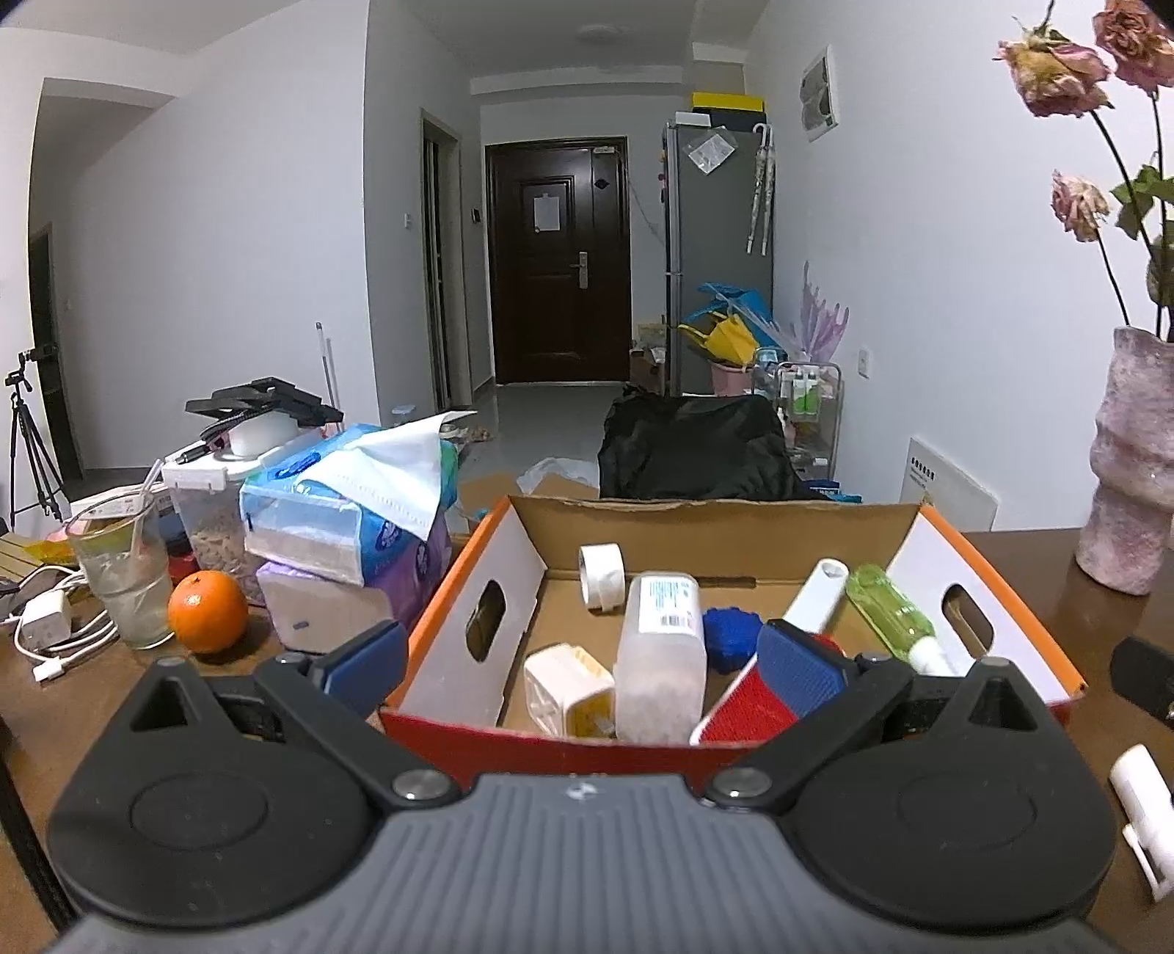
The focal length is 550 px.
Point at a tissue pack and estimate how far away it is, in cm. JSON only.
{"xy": [299, 525], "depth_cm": 30.7}
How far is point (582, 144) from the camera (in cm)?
395.7
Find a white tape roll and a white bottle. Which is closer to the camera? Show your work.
White tape roll: at (601, 564), depth ≈ 37.6 cm
White bottle: at (658, 671), depth ≈ 25.0 cm
Comparison: 25.0 < 37.6
Closer: white bottle
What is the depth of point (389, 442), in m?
0.351
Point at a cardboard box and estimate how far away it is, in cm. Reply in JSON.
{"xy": [507, 601], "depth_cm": 35.3}
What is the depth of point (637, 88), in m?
3.621
